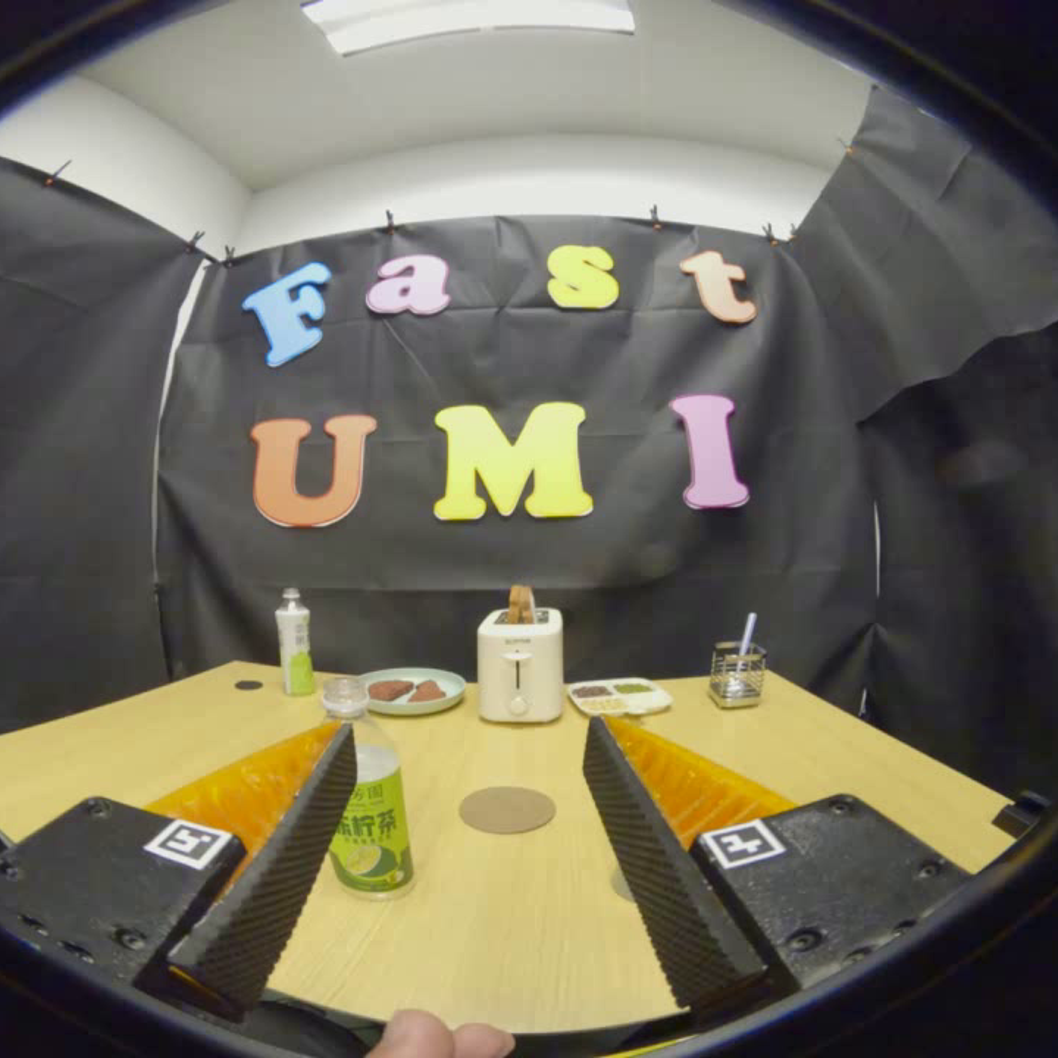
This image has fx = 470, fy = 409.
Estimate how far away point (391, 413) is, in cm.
101.3
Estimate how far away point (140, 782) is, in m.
0.33
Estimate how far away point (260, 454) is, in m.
1.01
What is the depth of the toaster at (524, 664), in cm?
66.8
